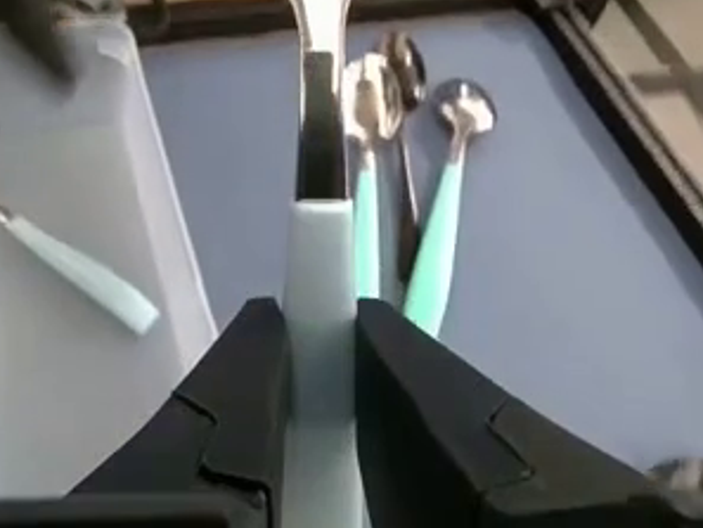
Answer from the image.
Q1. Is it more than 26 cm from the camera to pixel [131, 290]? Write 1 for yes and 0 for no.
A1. 1

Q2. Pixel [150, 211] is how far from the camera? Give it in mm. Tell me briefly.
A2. The distance from the camera to pixel [150, 211] is 388 mm.

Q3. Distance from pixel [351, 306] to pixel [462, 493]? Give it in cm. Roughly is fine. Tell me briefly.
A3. The 3D distance between pixel [462, 493] and pixel [351, 306] comes to 4 cm.

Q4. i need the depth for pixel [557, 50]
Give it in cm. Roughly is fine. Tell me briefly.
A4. From the viewpoint of this photo, pixel [557, 50] is 53 cm away.

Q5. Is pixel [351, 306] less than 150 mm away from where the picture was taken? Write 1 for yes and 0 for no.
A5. 1

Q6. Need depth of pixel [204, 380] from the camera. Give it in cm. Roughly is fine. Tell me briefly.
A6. The distance between the lens and pixel [204, 380] is 8 cm.

